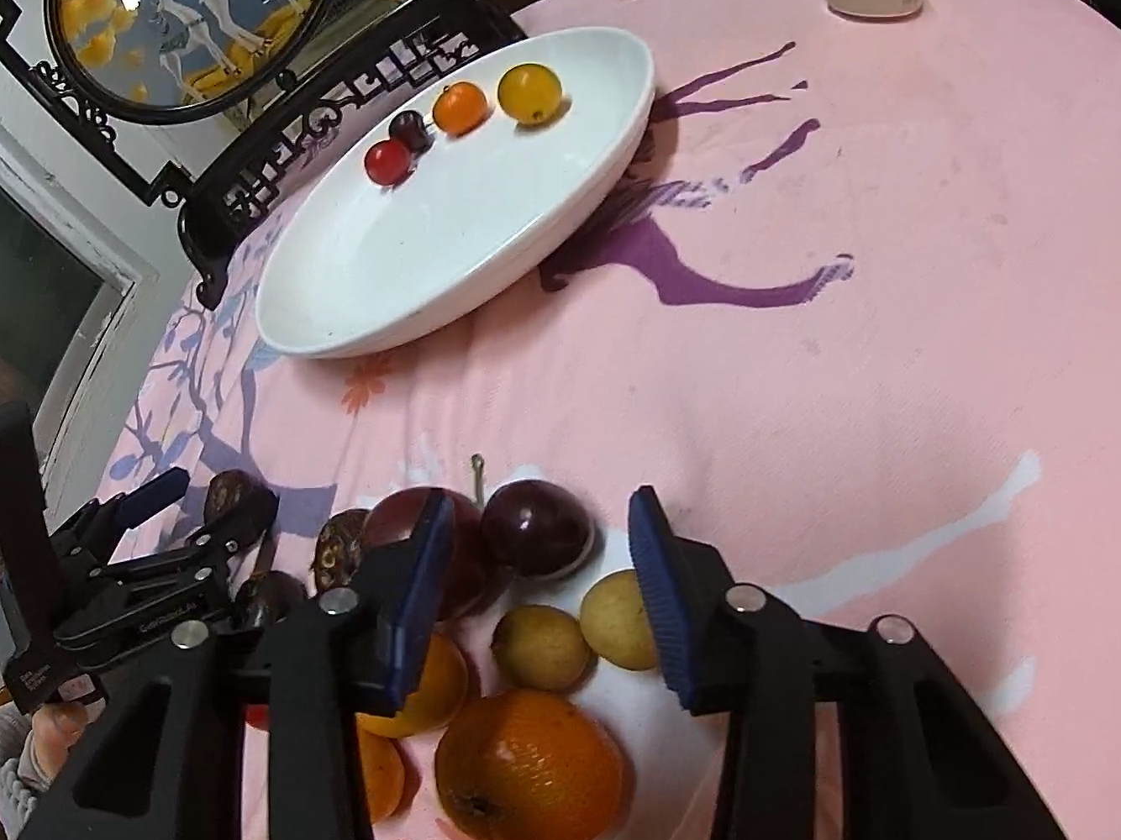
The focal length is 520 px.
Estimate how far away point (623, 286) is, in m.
0.18
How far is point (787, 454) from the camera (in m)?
0.12
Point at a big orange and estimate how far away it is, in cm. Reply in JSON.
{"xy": [530, 773], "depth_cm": 8.2}
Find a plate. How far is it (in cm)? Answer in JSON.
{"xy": [349, 260], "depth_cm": 29.4}
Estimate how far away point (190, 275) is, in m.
1.15
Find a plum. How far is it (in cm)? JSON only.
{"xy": [539, 529], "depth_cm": 12.3}
